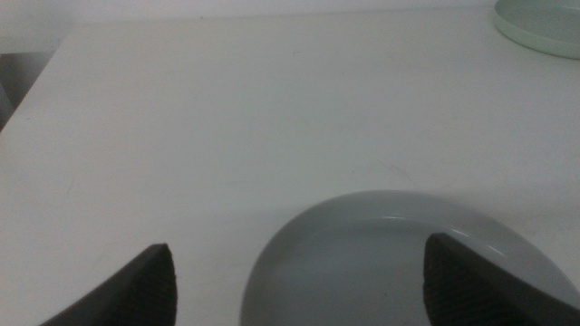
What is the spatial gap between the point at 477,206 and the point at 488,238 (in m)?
0.030

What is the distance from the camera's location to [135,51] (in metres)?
0.508

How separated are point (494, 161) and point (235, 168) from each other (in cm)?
20.6

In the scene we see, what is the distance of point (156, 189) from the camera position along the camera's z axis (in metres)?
0.310

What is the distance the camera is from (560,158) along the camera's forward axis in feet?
1.067

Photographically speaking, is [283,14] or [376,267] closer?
[376,267]

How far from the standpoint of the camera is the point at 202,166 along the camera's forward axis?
1.085ft

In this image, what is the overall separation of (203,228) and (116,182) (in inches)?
3.54

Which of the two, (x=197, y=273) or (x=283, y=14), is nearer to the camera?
(x=197, y=273)

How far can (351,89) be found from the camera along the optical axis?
1.394ft

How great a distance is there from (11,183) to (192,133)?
0.472ft

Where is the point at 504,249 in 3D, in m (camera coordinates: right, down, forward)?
(0.131, 0.053, 0.258)

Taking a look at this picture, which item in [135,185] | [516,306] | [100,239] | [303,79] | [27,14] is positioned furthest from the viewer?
[27,14]

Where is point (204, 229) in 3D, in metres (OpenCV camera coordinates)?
(-0.061, 0.044, 0.278)

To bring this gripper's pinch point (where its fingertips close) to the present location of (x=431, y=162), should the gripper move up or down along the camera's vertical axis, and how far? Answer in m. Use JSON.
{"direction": "up", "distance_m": 0.031}

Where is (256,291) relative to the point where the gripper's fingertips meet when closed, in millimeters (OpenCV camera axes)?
(-25, 44, 116)

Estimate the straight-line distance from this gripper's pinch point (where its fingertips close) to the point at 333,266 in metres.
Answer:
0.137

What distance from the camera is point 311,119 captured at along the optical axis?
0.383 meters

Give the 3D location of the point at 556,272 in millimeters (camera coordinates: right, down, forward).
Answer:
(146, 60, 229)

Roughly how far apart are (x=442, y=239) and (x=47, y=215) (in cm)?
28.1

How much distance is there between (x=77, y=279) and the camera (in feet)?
0.819

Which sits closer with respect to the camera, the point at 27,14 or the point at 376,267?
the point at 376,267

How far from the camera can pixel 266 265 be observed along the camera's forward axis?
0.247 meters

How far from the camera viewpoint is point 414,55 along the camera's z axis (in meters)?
0.485

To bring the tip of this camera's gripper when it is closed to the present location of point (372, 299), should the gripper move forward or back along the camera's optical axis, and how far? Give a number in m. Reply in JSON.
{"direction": "forward", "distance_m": 0.114}

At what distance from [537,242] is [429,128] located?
5.40 inches

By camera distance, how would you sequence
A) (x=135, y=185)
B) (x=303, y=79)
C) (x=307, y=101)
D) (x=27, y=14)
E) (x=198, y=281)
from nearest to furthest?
(x=198, y=281)
(x=135, y=185)
(x=307, y=101)
(x=303, y=79)
(x=27, y=14)
